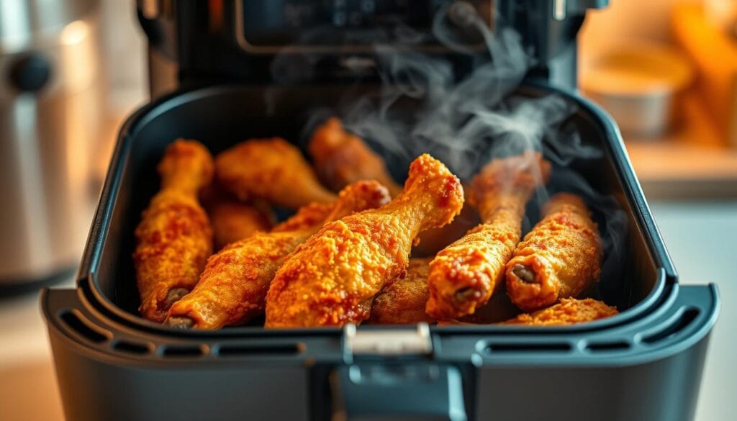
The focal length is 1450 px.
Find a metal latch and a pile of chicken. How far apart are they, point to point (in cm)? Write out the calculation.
Metal latch: at (388, 340), depth ≈ 52.9 cm
Pile of chicken: at (358, 240), depth ≈ 59.9 cm
Offset across the image ≈ 3.7 cm
Depth offset = 59.9 − 52.9 = 7.0 cm
Total distance = √(offset across the image² + depth offset²) = √(3.7² + 7.0²) = 7.9 cm
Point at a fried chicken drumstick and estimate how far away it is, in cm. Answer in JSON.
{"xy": [259, 265], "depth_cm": 63.1}
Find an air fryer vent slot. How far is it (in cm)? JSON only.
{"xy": [260, 350], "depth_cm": 53.1}
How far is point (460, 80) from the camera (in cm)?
77.2
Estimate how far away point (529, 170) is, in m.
0.711
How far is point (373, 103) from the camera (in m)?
0.775
